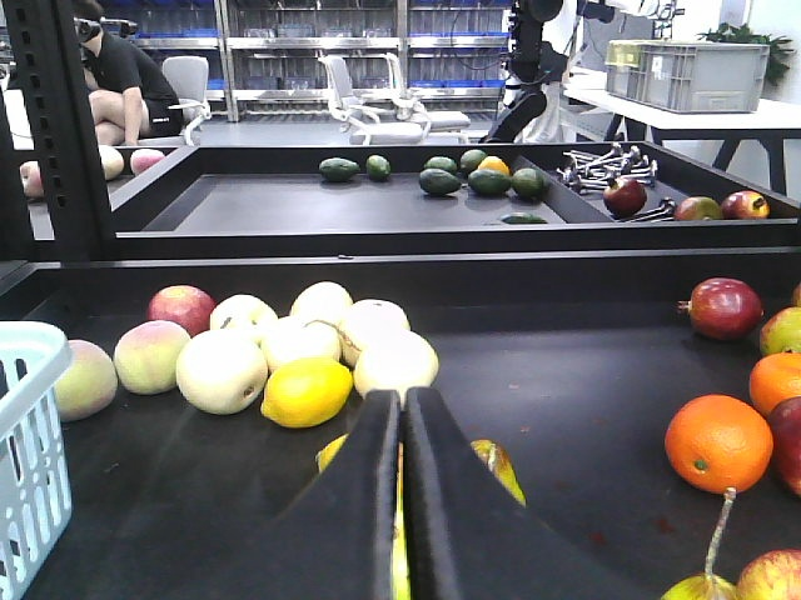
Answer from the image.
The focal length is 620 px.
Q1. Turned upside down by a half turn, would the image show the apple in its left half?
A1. No.

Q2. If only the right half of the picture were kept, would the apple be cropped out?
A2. Yes.

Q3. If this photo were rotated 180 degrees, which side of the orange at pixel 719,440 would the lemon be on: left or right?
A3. Right.

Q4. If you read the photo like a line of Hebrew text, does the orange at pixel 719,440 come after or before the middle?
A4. Before.

